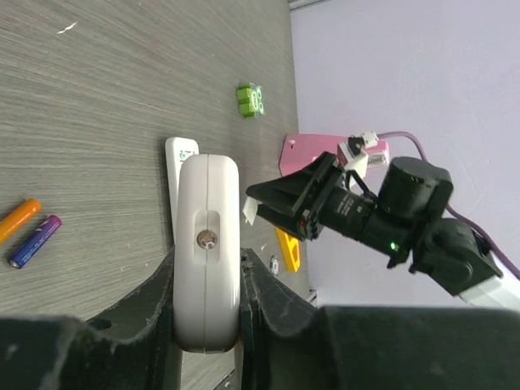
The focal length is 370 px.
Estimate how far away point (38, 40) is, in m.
0.27
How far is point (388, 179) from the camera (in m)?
0.42
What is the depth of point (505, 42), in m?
0.73
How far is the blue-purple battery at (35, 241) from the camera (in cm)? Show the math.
True size ~ 4.4 cm
Opposite edges: (12, 266), (58, 217)
Size in pixels = sqrt((58 - 12)**2 + (266 - 217)**2) = 67 px
Depth = focal length * true size / size in pixels = 370 * 4.4 / 67 = 24.3 cm
